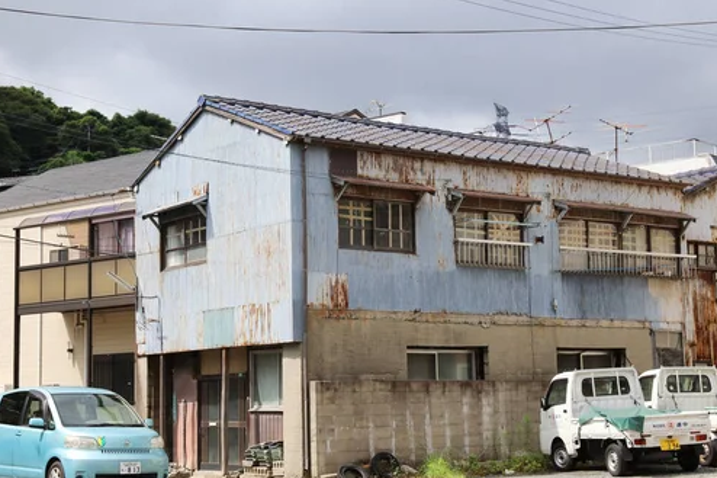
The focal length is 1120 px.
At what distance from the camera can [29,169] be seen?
217 ft

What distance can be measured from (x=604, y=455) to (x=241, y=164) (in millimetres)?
9104

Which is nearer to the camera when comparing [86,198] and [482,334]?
[482,334]

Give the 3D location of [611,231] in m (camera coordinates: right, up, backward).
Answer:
(6.10, 0.17, -27.05)

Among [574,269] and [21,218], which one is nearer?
[574,269]

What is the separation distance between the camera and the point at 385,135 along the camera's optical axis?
943 inches

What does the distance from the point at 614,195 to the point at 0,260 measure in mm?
17927

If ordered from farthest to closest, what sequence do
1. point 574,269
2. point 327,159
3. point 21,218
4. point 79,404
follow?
1. point 21,218
2. point 574,269
3. point 327,159
4. point 79,404

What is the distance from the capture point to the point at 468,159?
79.0ft

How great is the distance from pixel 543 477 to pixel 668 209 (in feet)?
32.4

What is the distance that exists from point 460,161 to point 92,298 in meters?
9.80

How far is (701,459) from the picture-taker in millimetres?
22215

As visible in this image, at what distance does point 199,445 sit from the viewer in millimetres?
23982

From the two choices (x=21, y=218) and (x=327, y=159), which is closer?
(x=327, y=159)

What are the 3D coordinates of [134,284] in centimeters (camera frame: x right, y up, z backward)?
(-529, -106, -2617)

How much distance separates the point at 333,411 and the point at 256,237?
3.92 meters

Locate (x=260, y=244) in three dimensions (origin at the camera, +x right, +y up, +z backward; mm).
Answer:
(-1934, -114, -21987)

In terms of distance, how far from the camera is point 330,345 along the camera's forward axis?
2126 centimetres

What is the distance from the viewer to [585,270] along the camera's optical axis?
26038 millimetres

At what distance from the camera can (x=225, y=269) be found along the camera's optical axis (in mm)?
23022

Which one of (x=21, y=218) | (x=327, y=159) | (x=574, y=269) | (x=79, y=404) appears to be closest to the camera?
(x=79, y=404)

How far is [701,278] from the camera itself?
28.9 meters

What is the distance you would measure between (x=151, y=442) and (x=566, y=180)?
12.8 m
